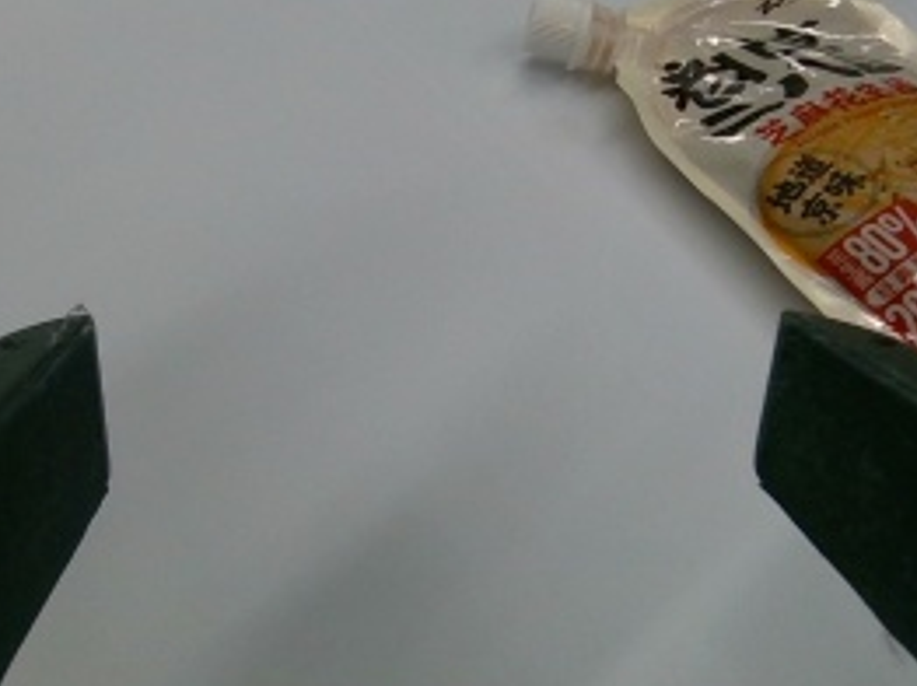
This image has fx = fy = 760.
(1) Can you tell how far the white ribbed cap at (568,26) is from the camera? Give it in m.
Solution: approximately 0.219 m
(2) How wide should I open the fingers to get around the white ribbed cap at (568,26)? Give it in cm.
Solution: approximately 2.4 cm
